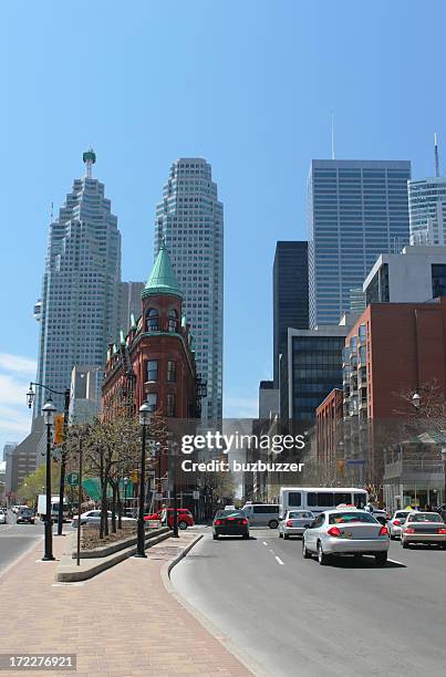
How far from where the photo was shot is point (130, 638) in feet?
30.3

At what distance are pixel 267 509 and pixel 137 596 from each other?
4596cm

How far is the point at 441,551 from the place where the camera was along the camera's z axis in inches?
1115

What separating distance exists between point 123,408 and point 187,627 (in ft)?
133

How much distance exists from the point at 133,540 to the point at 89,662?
20.3 meters

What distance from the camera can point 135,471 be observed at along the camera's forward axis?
48.8m

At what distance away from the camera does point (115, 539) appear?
3006cm

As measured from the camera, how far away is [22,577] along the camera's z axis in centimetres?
1689

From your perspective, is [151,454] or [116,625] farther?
[151,454]

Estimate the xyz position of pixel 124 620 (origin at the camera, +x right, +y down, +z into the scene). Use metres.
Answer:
(-1.40, 4.00, 10.73)

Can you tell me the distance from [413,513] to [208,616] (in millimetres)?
20649

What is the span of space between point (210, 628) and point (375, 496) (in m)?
62.7

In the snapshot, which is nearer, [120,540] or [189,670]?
[189,670]

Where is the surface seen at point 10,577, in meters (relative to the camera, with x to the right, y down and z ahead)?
(-4.79, 5.40, 17.03)

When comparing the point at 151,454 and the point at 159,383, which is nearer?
the point at 151,454

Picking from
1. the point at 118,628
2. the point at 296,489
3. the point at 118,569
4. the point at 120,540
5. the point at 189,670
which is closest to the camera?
the point at 189,670

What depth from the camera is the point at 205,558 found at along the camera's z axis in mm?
25266

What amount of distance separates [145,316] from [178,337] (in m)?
4.36

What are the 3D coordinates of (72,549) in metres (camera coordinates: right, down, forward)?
(-5.03, 7.05, 25.27)

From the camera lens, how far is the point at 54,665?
7680 millimetres

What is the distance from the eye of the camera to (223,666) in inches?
303

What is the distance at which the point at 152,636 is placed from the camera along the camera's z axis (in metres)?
9.41

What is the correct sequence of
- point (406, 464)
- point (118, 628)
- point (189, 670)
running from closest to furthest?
point (189, 670) < point (118, 628) < point (406, 464)
